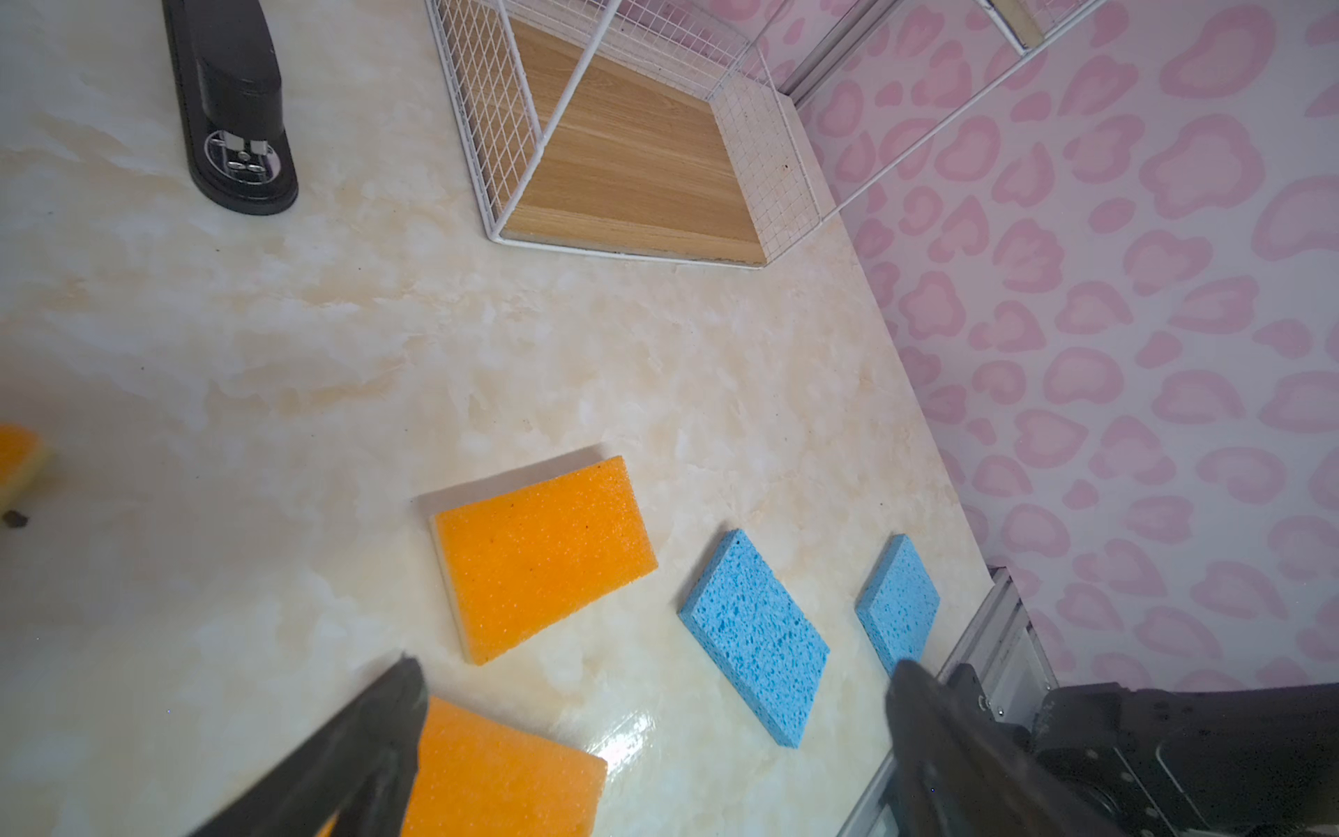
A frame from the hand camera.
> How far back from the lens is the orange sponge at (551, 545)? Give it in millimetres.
254 mm
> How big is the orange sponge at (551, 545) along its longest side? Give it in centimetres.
11.2 cm
